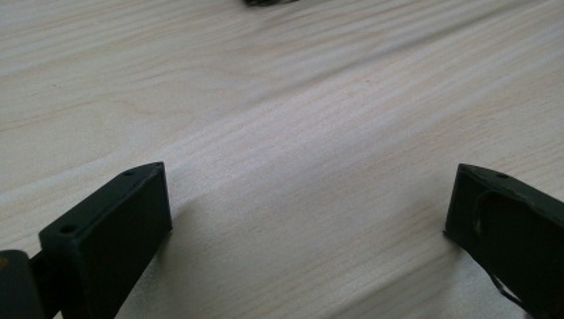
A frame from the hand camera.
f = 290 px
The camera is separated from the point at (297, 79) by 13 cm.
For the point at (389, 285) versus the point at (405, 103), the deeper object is the point at (405, 103).
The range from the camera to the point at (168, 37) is 14 cm.
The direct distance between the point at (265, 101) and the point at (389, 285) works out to 8 cm.
